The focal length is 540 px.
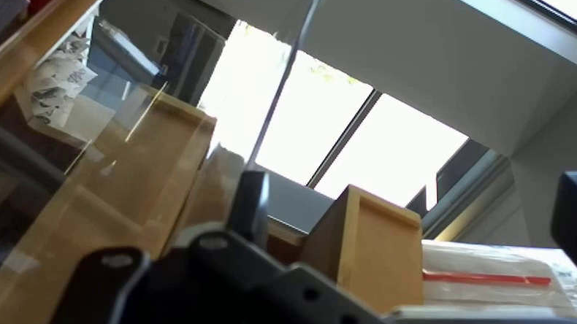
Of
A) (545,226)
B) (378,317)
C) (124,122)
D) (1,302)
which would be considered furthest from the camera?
(545,226)

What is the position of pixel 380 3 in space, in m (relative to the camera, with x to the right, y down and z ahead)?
(0.374, -0.642, 2.115)

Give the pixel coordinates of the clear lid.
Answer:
(127, 136)

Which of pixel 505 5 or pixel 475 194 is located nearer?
pixel 505 5

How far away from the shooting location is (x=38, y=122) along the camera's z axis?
1.057 feet

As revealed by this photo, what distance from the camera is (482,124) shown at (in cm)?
239.2

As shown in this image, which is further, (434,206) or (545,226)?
(434,206)

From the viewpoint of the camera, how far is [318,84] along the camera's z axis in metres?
2.773

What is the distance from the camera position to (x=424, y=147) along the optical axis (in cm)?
296.3

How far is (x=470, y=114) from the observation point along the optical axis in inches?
93.34

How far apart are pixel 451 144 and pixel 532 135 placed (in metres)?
0.582

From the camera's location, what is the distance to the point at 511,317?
9.6 cm

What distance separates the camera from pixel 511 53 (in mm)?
2140

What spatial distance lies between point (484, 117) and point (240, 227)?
2.419 meters

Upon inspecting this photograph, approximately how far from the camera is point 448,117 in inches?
94.82

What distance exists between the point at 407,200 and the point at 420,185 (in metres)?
0.143

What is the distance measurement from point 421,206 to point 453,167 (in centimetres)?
37.5

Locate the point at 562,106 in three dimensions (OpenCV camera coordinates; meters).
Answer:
(1.162, -0.234, 2.222)
